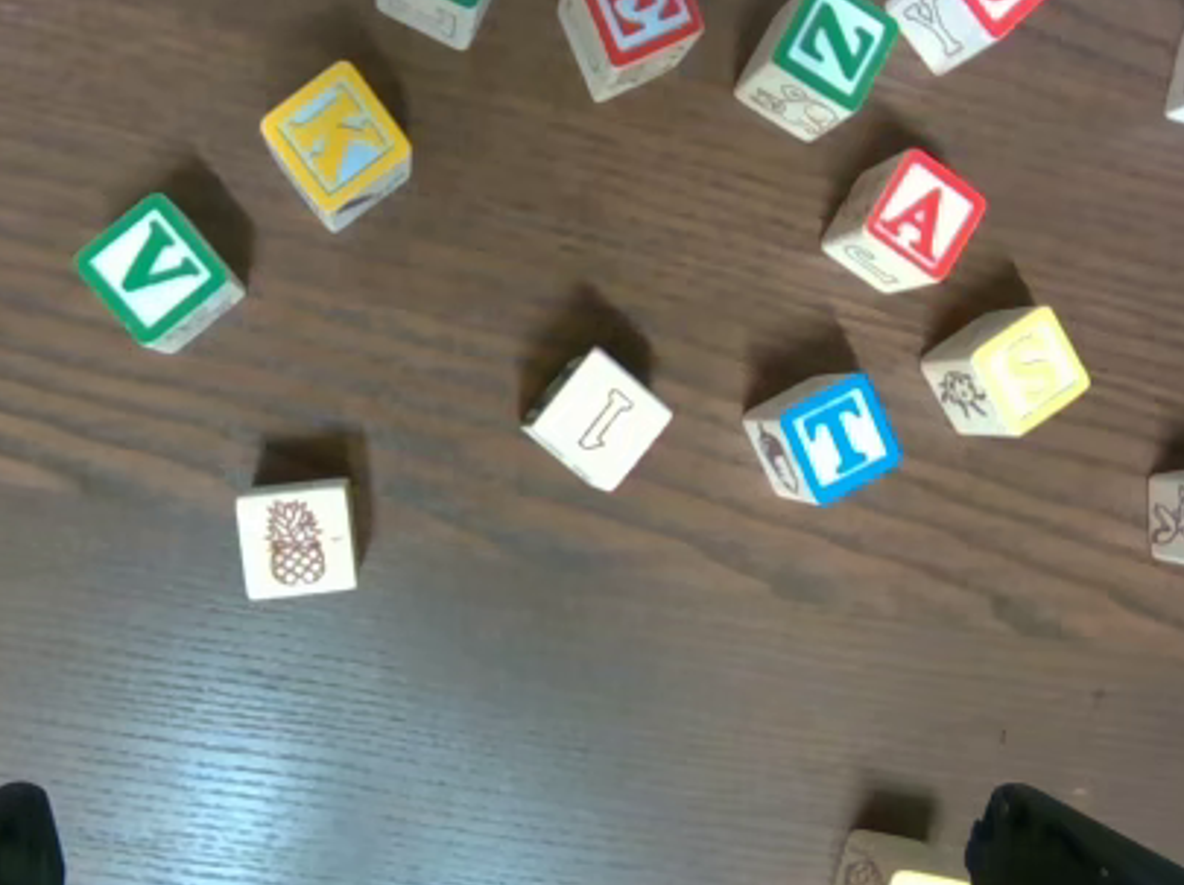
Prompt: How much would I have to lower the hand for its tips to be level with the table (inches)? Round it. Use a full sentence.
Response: The fingertips are 8 inches off the table.

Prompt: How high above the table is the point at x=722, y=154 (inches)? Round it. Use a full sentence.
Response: Measured up from the table, the point at x=722, y=154 is at 0 inches.

